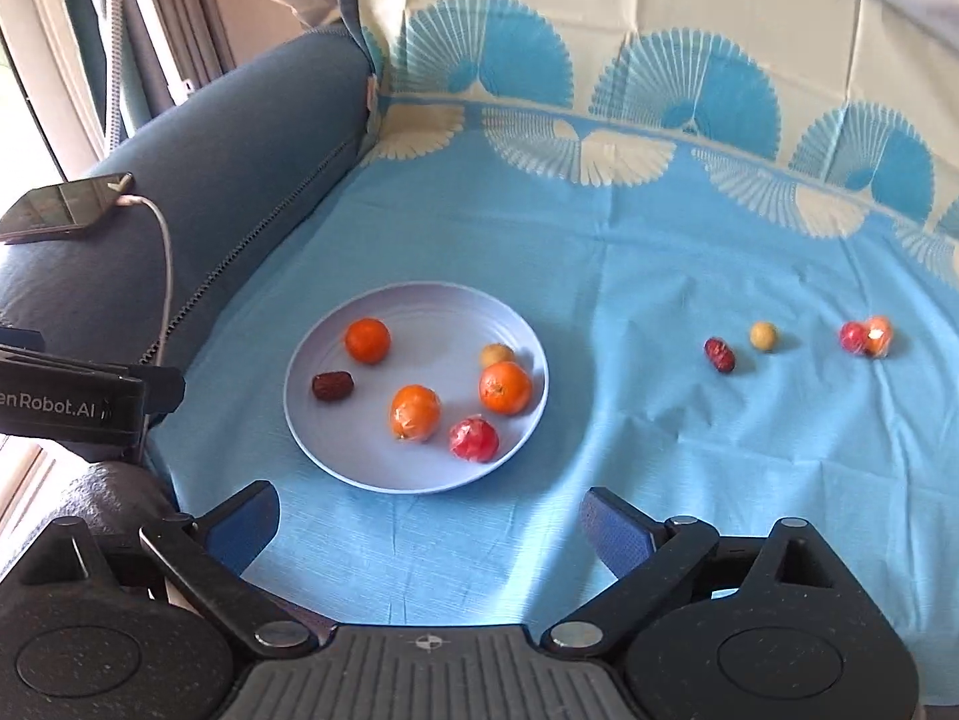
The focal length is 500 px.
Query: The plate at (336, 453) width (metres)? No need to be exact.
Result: Around 0.20 m
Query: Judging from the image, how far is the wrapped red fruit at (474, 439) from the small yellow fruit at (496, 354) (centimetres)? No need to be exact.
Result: Around 8 cm
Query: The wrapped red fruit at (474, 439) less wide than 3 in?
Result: Yes
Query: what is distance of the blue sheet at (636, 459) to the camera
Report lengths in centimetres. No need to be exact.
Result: Around 32 cm
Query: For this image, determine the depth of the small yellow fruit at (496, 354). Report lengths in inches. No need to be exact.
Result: Around 15 in
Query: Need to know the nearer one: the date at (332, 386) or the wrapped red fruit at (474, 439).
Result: The wrapped red fruit
